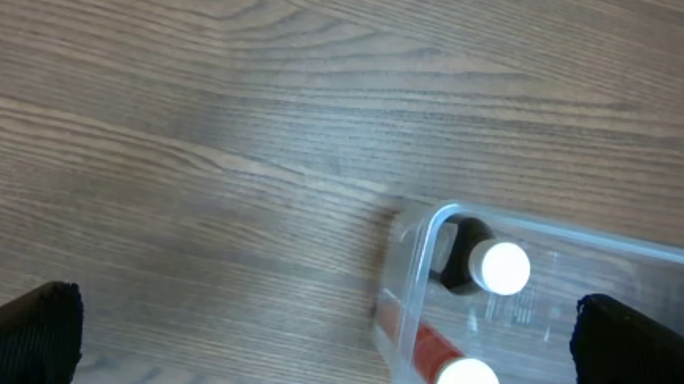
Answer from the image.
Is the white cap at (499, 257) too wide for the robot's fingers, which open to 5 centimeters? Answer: No.
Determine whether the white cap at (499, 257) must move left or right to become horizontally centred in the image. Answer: Left.
